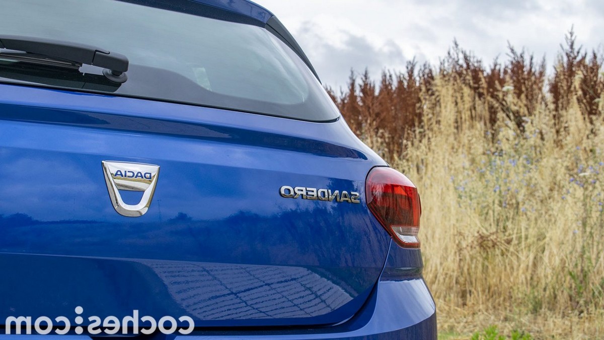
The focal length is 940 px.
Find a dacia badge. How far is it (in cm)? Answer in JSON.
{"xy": [131, 184], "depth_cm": 336.2}
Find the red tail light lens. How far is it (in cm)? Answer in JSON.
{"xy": [394, 204], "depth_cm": 398.6}
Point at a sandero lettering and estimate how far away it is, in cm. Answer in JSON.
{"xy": [319, 194], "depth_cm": 372.8}
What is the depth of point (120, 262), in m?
3.33
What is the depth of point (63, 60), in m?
3.56
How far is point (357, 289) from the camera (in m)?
3.79
